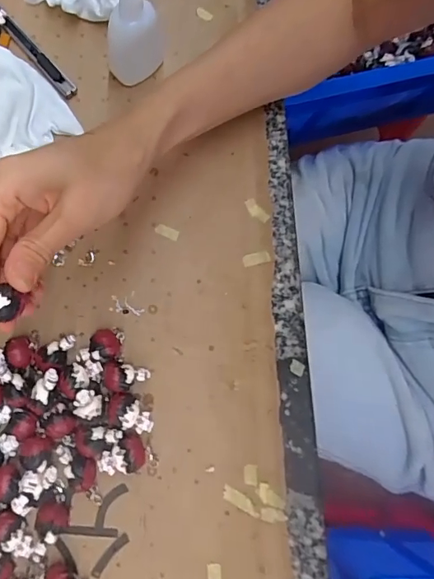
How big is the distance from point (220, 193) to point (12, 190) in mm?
169

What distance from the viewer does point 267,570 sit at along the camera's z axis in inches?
12.56

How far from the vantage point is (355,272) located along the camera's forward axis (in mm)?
472

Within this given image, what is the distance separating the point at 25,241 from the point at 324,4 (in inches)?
9.93

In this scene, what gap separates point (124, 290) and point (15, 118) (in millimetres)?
153

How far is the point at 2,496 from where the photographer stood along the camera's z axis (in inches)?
10.54

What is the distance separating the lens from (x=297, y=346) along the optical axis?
34.2cm

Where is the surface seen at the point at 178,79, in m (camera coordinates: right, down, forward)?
(-0.024, -0.127, 0.260)

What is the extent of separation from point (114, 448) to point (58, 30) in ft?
1.044

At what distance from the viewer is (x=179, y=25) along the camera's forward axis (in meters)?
0.350

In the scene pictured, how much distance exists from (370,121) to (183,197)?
41.3 cm

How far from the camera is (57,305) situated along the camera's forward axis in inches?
12.20

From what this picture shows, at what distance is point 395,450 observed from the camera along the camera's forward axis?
0.444 meters

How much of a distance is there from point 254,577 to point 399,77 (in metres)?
0.464

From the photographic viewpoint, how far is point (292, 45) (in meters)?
0.300

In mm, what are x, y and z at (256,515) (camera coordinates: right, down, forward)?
(16, 131, 319)

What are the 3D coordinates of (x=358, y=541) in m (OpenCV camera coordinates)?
(0.125, 0.237, 0.550)

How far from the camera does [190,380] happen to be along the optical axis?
0.320 m
